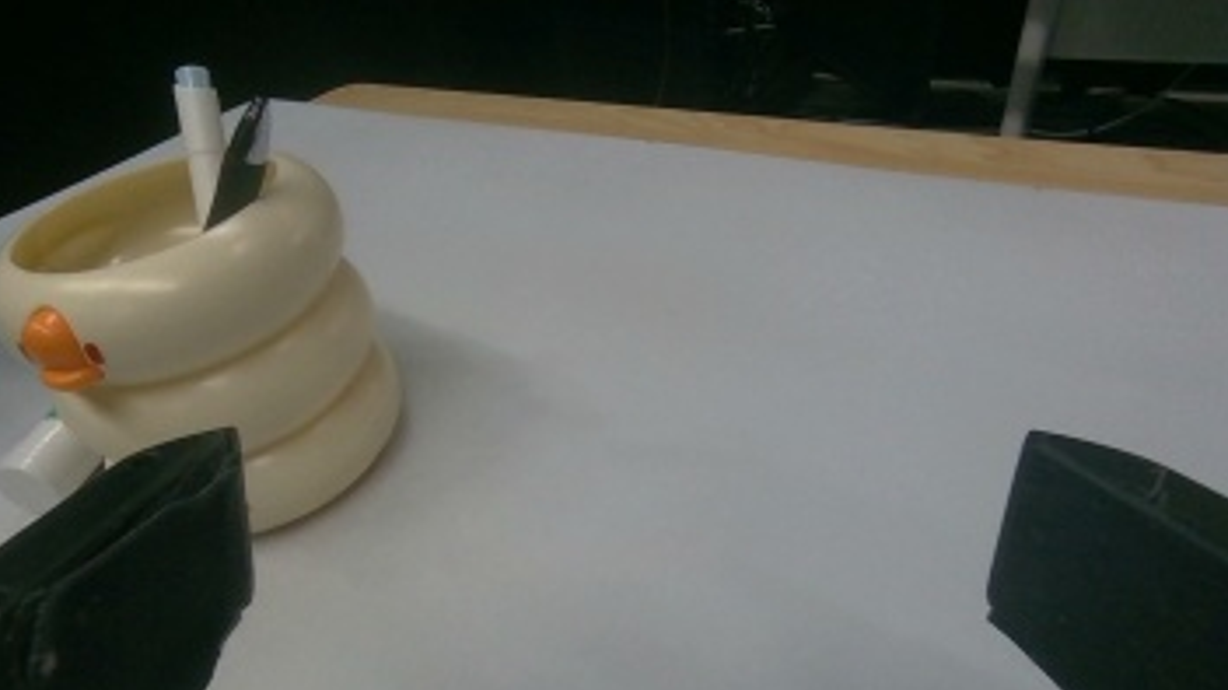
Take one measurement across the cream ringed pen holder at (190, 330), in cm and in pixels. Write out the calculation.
Real size ~ 9.2 cm
Edge pixels: (55, 400), (366, 292)
Apparent size = sqrt((366 - 55)**2 + (400 - 292)**2) = 329 px
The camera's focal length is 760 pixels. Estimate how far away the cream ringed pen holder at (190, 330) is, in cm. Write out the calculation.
Distance from the camera = focal length * real size / apparent size = 760 * 9.2 / 329 = 21.3 cm
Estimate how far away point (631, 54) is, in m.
1.533
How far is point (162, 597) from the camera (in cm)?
6.8
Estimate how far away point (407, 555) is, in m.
0.234
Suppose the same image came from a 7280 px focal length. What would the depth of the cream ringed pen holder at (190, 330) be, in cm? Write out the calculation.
Distance from the camera = focal length * real size / apparent size = 7280 * 9.2 / 329 = 203.6 cm
